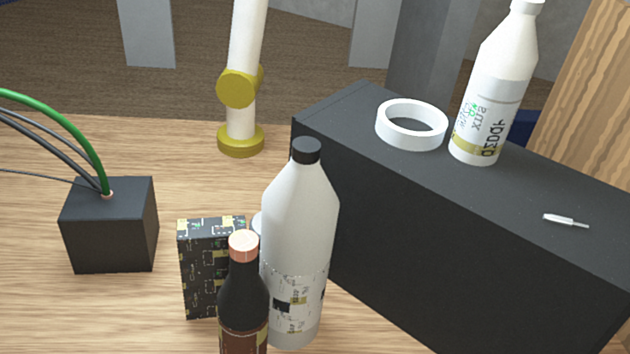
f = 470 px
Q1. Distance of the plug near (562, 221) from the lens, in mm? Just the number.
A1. 506

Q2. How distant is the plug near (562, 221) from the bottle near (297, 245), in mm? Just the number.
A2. 286

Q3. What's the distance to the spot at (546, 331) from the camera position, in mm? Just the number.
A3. 523

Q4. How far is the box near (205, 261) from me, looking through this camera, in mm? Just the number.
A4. 593

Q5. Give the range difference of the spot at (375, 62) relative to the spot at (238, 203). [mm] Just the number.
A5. 1935

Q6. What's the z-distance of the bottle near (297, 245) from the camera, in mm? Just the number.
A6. 513

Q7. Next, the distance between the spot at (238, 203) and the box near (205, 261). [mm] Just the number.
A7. 275

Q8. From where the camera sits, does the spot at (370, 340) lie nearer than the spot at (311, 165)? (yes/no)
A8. No.

